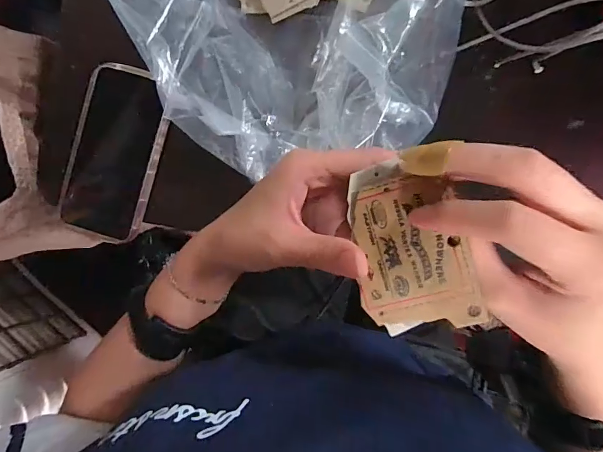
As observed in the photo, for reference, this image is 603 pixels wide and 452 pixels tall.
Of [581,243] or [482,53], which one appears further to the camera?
[482,53]

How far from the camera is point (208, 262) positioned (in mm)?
252

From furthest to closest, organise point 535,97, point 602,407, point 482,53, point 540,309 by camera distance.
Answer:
point 535,97 → point 482,53 → point 602,407 → point 540,309

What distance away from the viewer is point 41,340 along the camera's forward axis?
2.288ft

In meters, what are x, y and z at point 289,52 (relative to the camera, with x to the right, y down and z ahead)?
(-0.011, -0.156, 0.358)

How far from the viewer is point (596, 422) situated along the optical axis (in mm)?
239

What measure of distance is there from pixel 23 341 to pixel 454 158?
765 millimetres

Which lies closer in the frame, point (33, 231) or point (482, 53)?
point (482, 53)

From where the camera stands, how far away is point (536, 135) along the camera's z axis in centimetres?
43.4

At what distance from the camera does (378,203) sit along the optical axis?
19.1cm

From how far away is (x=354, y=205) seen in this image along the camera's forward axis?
19.3 cm

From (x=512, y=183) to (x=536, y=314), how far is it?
0.069 metres

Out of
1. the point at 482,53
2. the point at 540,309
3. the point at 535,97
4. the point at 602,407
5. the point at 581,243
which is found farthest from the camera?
the point at 535,97

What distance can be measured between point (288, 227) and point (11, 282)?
0.750 metres

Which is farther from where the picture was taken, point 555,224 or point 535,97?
point 535,97

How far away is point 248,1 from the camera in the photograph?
352mm

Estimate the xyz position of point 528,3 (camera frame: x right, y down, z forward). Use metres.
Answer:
(0.199, -0.195, 0.348)

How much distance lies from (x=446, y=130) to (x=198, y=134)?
0.235 m

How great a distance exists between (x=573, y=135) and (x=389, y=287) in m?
0.339

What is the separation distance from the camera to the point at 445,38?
30.7cm

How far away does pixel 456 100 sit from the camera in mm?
377

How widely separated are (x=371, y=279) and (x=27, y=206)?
0.396 m

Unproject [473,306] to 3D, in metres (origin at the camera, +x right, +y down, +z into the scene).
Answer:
(0.083, 0.039, 0.191)
